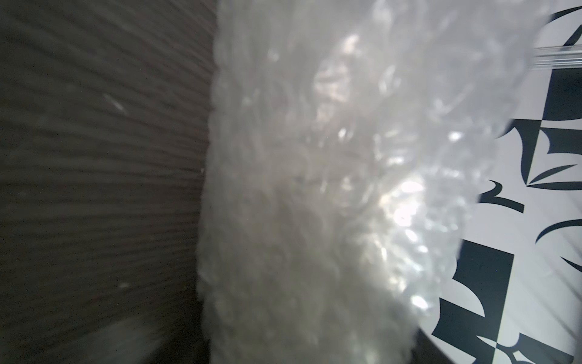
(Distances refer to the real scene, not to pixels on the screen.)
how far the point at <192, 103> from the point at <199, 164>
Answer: The distance from the point at <192, 103> to the point at <199, 164> is 20 millimetres.
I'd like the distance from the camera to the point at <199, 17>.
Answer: The photo places the point at <199, 17> at a depth of 59 millimetres.
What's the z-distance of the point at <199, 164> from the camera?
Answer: In this image, the depth of the point at <199, 164> is roughly 72 millimetres.
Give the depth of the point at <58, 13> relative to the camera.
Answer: Measured from the camera, the point at <58, 13> is 40 millimetres away.
